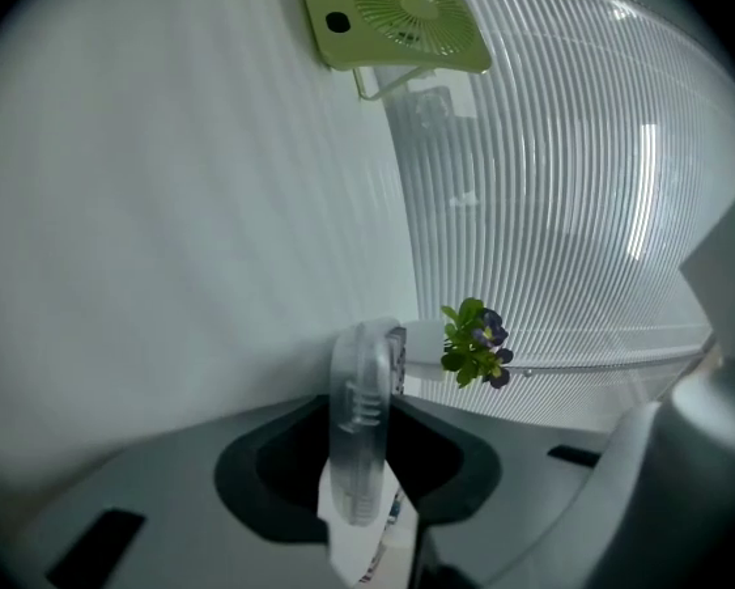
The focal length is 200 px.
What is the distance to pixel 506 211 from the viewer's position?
1.191ft

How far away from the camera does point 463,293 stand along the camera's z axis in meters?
0.51

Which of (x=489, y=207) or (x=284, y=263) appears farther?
(x=489, y=207)

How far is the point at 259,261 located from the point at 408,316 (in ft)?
1.24

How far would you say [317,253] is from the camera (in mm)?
121

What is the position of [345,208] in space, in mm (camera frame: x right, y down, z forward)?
(-17, -71, 156)

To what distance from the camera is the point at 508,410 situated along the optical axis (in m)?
0.75

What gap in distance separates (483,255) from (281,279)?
1.561 ft

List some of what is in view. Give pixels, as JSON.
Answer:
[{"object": "calculator", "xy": [364, 418]}, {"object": "tabletop", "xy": [131, 229]}]

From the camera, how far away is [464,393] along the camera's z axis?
75.7 cm

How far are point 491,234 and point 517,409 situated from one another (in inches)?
33.78

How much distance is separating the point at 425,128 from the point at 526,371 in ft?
2.62

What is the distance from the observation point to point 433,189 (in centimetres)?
38.9

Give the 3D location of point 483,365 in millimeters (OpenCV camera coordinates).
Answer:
(142, 85, 214)

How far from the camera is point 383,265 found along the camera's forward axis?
24.9 centimetres

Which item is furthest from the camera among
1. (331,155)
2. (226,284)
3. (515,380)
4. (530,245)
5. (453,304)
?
(515,380)

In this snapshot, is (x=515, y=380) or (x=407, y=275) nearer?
(x=407, y=275)

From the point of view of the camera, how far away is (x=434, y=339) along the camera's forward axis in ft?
0.80
